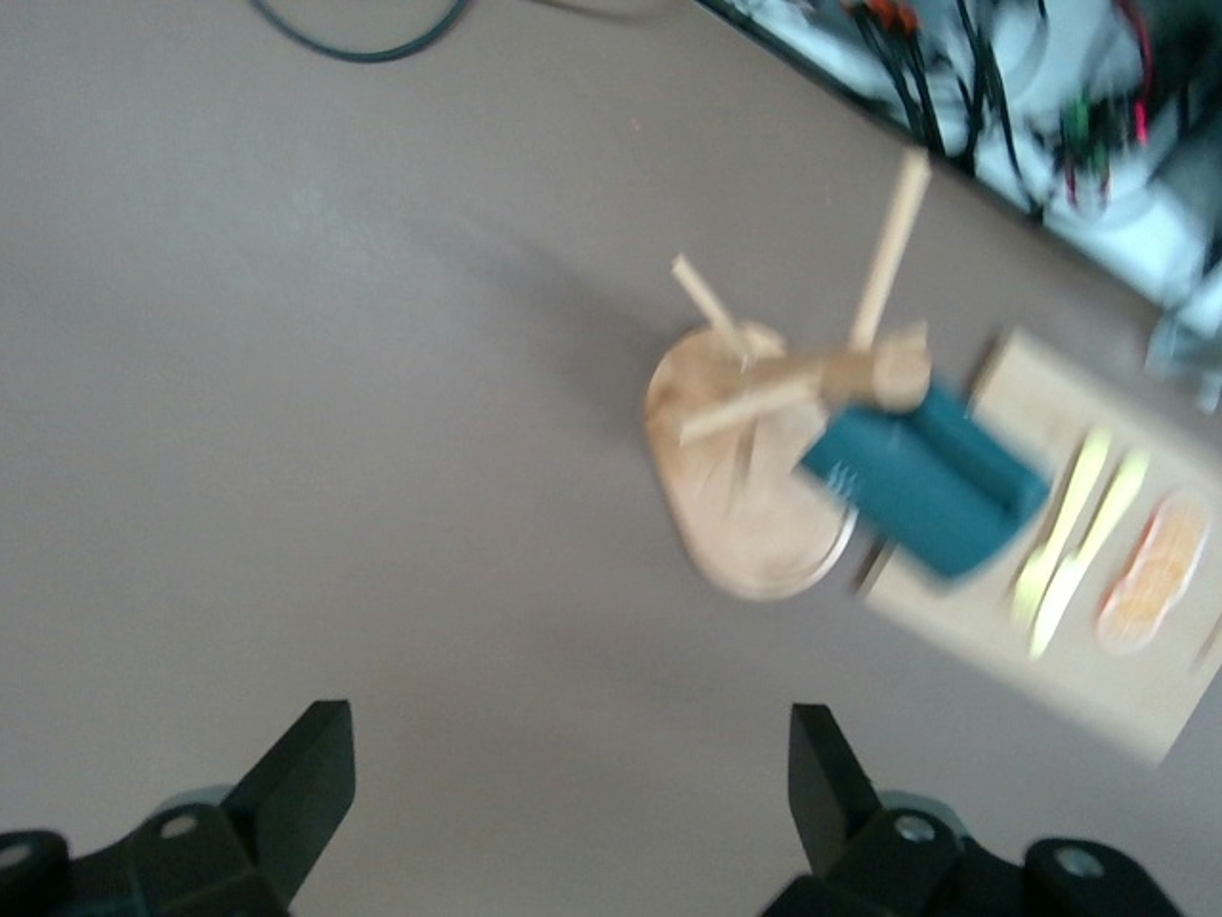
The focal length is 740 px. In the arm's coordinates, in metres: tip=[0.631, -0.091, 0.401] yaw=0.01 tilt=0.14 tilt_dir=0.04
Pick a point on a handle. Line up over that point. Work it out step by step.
Handle: pixel (913, 170)
Spot straight below the gripper: (531, 506)
Offset right in the picture ≈ 0.150 m
Offset up in the picture ≈ 0.166 m
Picture right, in the arm's axes = (cos(yaw), sin(yaw)) = (cos(0.01), sin(0.01)) = (1.000, 0.010)
Picture up, in the arm's axes = (-sin(yaw), cos(yaw)) = (-0.010, 1.000)
Move = offset right * picture right + offset up * picture up = 0.150 * (1.000, 0.010) + 0.166 * (-0.010, 1.000) = (0.148, 0.168) m
Target = tip + move = (0.631, -0.091) + (0.148, 0.168) = (0.779, 0.077) m
Distance to move = sqrt(0.148^2 + 0.168^2) = 0.224 m
Already lined up (within 0.02 m)? 0.224 >= 0.02, so no
